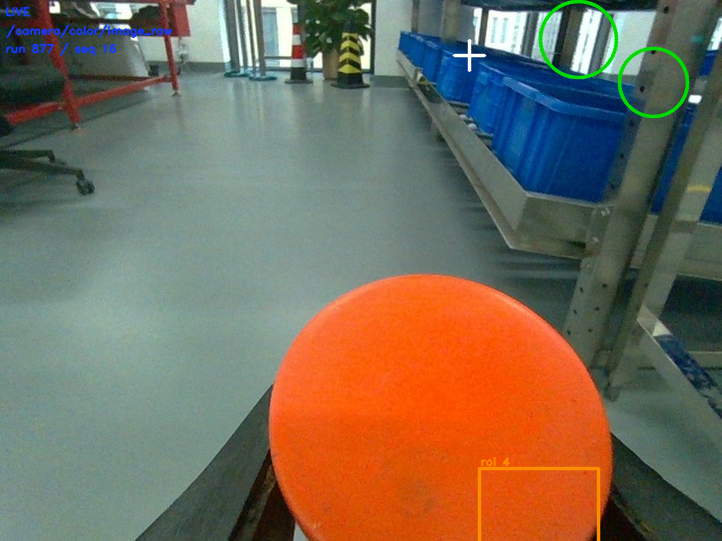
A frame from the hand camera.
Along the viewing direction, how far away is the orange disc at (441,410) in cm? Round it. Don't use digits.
Six centimetres.

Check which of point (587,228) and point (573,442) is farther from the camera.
Point (587,228).

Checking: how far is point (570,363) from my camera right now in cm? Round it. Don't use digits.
Seven centimetres.

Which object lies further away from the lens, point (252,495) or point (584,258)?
Point (584,258).

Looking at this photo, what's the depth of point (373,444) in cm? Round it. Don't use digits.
Six centimetres.

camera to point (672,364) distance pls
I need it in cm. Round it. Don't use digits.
Sixty-nine centimetres.

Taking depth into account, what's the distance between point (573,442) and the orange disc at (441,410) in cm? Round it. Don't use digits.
Two centimetres.

